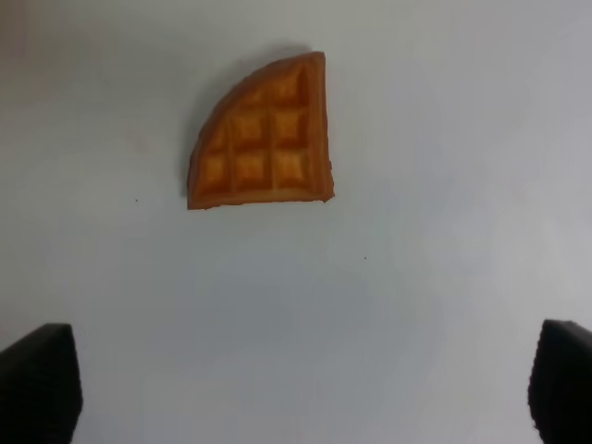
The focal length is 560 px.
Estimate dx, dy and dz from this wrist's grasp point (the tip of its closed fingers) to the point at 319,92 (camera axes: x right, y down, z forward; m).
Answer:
(0.009, -0.099, 0.178)

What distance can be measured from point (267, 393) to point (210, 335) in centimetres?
5.1

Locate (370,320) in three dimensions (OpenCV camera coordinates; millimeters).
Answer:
(44, 60, 344)

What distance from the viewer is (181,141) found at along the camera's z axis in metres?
0.331

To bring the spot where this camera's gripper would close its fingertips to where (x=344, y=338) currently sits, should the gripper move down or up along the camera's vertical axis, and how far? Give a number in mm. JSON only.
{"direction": "down", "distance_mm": 41}

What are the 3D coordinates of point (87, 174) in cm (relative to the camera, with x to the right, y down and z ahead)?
(-12.4, -2.9, 33.5)

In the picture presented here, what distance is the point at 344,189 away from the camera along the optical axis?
1.089ft

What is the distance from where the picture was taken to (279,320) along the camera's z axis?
0.346m

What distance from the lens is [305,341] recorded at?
0.347 m

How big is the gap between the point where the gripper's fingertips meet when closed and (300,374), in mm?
239

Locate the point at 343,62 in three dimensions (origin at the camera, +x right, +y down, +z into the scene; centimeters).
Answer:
(2.6, -9.1, 32.1)

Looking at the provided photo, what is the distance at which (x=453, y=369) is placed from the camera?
34.7 cm

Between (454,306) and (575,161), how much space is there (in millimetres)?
108

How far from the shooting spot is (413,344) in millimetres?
345

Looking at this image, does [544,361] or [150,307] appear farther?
[150,307]

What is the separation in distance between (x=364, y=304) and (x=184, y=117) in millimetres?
155

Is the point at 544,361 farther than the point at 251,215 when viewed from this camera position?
No

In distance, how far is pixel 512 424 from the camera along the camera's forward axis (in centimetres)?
35.2

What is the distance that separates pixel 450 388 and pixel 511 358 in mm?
41

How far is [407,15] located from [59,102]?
20.5 cm

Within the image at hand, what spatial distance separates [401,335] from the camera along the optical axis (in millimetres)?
345

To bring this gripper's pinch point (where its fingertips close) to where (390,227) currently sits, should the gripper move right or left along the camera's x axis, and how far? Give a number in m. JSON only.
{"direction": "right", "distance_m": 0.053}

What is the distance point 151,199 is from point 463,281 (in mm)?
193

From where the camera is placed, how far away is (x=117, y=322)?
1.146 ft
